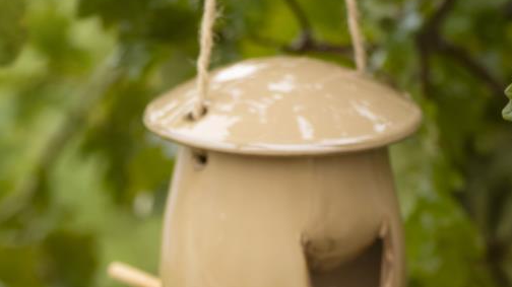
So how long's the beige domed lid at <285, 111>? Use a full sentence. The object referred to as the beige domed lid at <285, 111> is roughly 13.6 centimeters long.
I want to know how far the beige domed lid at <285, 111> is from the beige ceramic bird feeder at <284, 224>. Use a full sentence. The beige domed lid at <285, 111> and the beige ceramic bird feeder at <284, 224> are 5.9 centimeters apart.
